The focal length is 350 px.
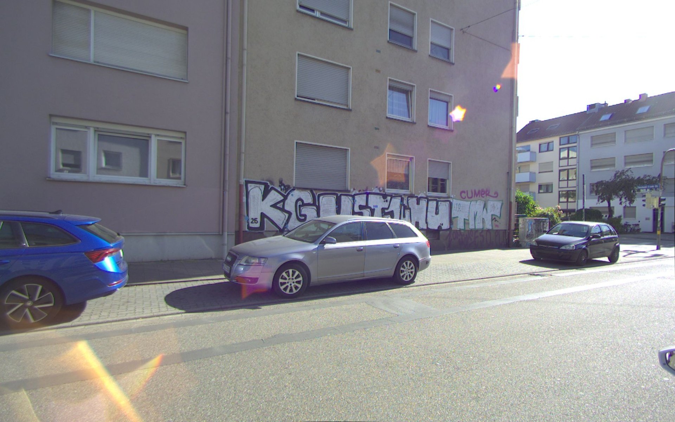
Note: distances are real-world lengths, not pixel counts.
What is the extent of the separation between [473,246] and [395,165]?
526 centimetres

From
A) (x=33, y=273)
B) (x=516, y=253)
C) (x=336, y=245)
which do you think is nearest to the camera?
(x=33, y=273)

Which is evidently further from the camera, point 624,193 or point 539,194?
point 539,194

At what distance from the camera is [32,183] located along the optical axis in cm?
788

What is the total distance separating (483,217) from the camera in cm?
1602

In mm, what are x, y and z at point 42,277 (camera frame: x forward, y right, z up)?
(4634, -3988, -822)

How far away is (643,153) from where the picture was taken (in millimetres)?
38596

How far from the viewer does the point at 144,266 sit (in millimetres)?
8333

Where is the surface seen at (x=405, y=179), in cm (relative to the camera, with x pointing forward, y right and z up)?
(1394, 265, 132)

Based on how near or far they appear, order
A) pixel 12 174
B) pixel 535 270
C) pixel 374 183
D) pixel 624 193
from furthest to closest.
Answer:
1. pixel 624 193
2. pixel 374 183
3. pixel 535 270
4. pixel 12 174

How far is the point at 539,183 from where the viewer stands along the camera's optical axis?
50433mm

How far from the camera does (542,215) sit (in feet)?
58.5

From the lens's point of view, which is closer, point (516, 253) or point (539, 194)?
point (516, 253)

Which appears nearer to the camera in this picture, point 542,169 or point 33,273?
point 33,273

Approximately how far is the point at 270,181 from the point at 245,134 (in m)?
1.52

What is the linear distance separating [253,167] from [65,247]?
239 inches

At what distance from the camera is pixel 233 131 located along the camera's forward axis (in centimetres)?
1015

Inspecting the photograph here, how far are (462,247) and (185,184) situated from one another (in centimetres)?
1105

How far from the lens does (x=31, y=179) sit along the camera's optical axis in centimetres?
787

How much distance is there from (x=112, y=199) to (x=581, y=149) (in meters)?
51.0

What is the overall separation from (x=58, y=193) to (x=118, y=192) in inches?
46.9

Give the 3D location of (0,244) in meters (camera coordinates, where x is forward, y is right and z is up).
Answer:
(4.48, -4.39, -0.39)

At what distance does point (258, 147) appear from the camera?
1057cm
